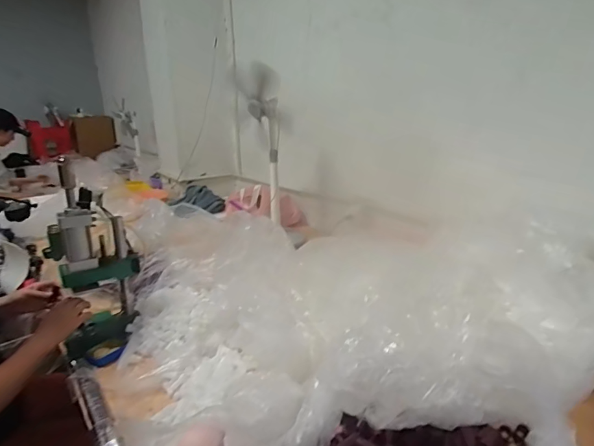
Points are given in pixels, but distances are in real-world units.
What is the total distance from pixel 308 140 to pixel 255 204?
1.363 feet

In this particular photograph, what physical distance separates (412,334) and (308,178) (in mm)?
1477

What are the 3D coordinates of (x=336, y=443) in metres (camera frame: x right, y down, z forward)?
(0.070, 0.391, 0.695)

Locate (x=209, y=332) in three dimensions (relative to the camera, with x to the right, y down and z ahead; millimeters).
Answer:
(-234, 290, 1040)

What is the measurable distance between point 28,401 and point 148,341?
0.289 m

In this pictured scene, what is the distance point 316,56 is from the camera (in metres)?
1.895

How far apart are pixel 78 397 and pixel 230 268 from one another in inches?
17.27

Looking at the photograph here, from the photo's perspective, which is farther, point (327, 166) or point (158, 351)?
point (327, 166)

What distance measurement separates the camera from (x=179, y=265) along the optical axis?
1257 mm

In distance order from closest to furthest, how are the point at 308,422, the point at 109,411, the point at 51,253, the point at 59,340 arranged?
the point at 308,422
the point at 109,411
the point at 59,340
the point at 51,253

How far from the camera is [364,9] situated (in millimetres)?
1916

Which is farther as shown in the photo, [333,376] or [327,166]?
[327,166]

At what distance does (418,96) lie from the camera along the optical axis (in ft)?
6.176

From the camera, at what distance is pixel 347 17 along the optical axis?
190.8 centimetres

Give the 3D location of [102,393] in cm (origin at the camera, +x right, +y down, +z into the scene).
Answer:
(-43.9, 38.6, 88.5)

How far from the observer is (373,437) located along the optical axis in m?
0.684

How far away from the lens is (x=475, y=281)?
0.918m

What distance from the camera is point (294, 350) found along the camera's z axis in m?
0.835

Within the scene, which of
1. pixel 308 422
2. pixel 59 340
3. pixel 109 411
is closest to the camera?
pixel 308 422

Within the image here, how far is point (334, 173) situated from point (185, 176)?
99.0 cm

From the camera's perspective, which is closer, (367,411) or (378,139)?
(367,411)

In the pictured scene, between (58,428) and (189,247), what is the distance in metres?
0.675

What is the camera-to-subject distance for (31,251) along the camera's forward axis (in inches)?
76.80
